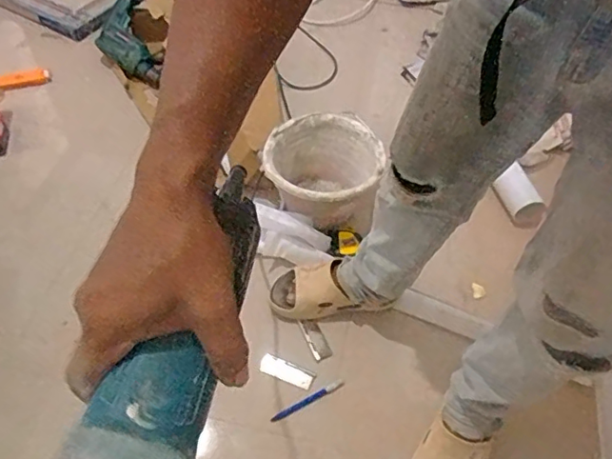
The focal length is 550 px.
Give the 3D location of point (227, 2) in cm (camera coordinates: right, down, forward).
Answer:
(-4.8, -13.7, 33.4)

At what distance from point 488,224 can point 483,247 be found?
0.183 ft

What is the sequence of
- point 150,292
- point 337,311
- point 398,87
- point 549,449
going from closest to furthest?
point 150,292
point 549,449
point 337,311
point 398,87

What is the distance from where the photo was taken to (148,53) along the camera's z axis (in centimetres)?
145.4

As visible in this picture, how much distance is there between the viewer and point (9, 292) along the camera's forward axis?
4.119ft

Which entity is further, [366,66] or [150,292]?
[366,66]

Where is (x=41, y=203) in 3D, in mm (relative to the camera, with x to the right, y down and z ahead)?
(-650, -64, 1366)

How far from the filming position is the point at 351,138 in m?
1.200

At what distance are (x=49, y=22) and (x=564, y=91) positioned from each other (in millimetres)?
1505

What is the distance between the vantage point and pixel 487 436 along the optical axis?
88.5 centimetres

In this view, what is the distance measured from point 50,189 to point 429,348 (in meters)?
0.992

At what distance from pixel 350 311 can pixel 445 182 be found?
16.65 inches

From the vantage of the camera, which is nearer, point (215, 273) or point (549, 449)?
point (215, 273)

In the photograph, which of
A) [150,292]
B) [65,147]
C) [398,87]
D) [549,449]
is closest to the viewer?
[150,292]

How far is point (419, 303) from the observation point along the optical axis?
42.70 inches

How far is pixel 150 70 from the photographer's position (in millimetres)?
1459

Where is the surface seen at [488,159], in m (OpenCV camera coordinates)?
(0.228, -0.087, 0.682)

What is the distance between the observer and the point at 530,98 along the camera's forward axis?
0.561m

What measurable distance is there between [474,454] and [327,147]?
0.705 m

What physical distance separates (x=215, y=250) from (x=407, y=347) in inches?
31.96

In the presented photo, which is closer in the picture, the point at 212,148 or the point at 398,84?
the point at 212,148

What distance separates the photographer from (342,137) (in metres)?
1.257

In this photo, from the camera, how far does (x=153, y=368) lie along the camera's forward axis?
0.977 ft
